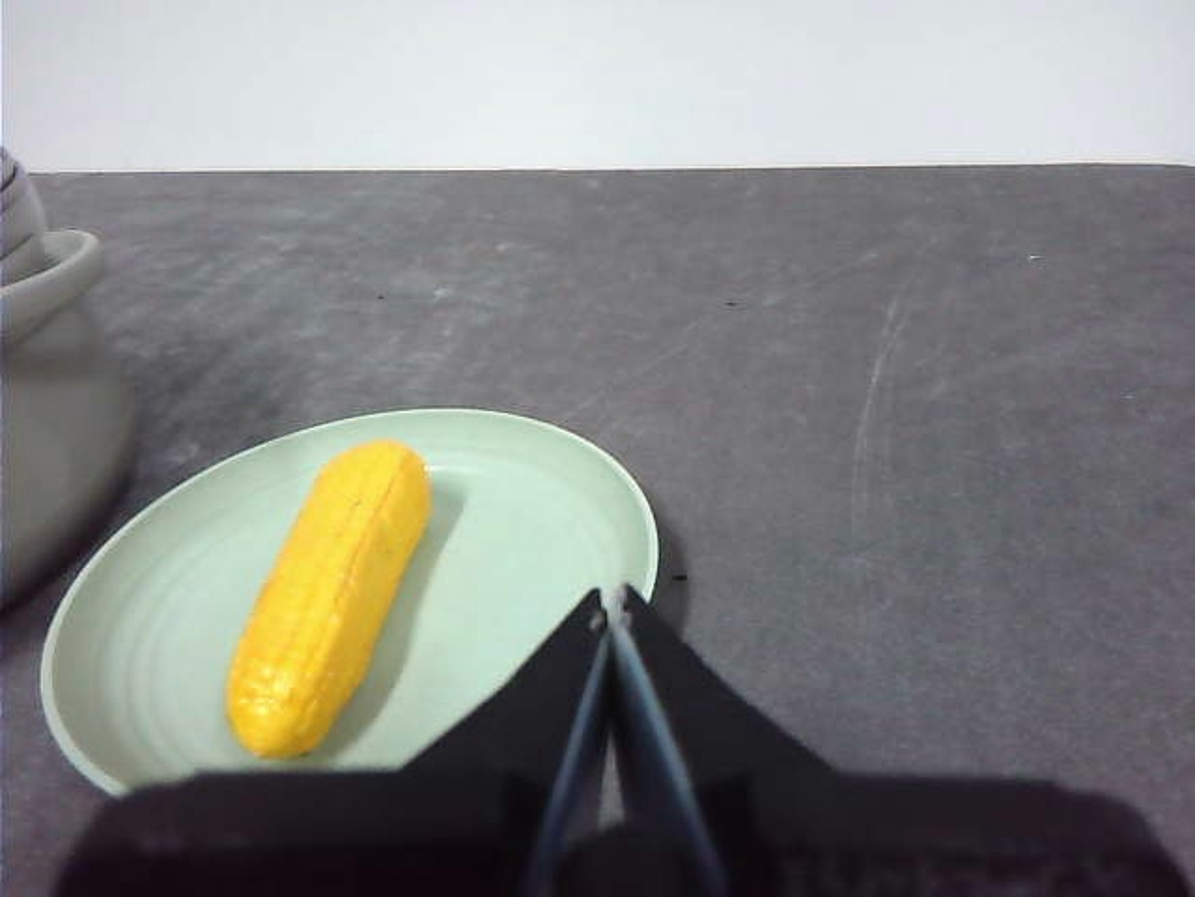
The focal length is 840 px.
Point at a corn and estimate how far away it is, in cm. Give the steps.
Position in the image: (309, 640)
Opposite edges: (269, 574), (383, 621)
Size in the image = √((383 - 269)² + (621 - 574)²) = 123 px
Physical size ≈ 3.9 cm
Depth = focal length · physical size / size in the image = 840 · 3.9 / 123 = 26.6 cm
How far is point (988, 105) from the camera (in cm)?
70.0
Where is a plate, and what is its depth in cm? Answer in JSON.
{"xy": [542, 522], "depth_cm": 33.7}
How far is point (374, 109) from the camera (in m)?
0.79
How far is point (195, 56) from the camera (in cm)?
79.0
